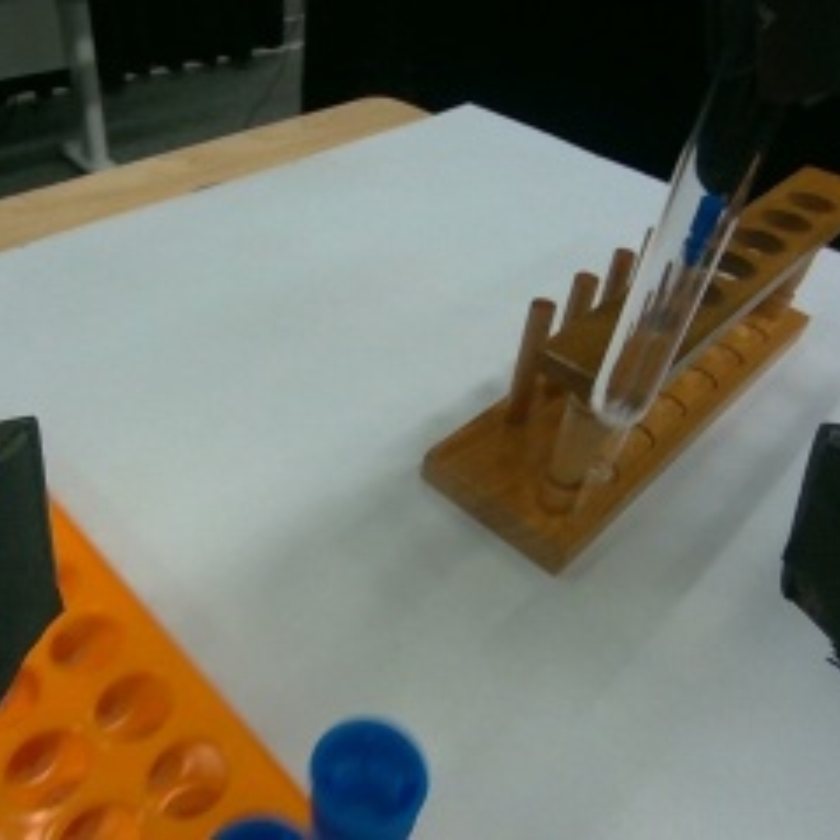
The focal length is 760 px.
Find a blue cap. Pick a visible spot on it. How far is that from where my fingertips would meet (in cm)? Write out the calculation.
Where the fingertips would meet: pixel (411, 471), depth ≈ 11.4 cm
Blue cap: pixel (369, 771), depth ≈ 10.4 cm
Ahead = object depth - fingertip depth = 10.4 - 11.4 = -1.0 cm
Right of the fingertips ≈ -0.7 cm
Down from the fingertips ≈ 4.1 cm
Straight-line distance = sqrt(ahead^2 + right^2 + down^2) = sqrt((-1.0)^2 + (-0.7)^2 + 4.1^2) = 4.3 cm
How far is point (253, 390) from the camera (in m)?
0.34
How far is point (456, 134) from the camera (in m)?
0.59
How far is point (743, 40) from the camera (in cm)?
12.4
